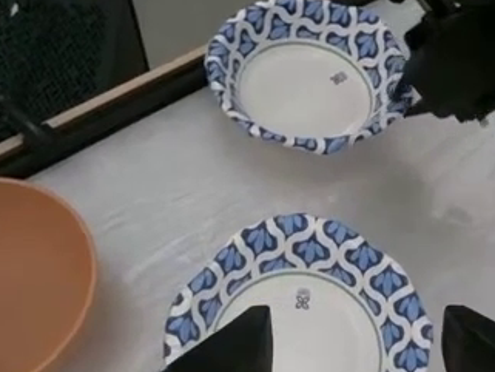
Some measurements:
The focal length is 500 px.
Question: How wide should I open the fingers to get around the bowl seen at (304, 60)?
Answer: Probably around 19.1 centimeters.

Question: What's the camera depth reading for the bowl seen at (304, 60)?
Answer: I'd estimate 51.5 centimeters.

